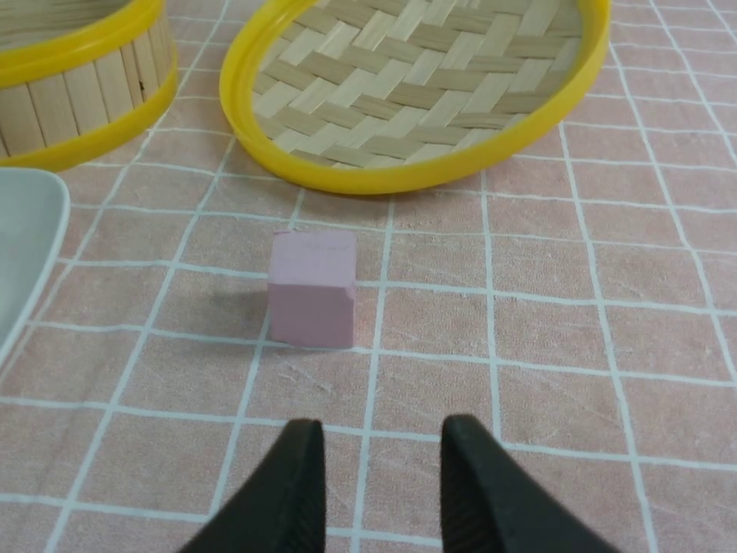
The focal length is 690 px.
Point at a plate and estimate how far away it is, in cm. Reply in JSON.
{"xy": [388, 93], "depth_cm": 41.2}
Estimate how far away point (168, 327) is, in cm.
29.6
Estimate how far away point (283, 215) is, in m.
0.355
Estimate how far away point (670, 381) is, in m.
0.278
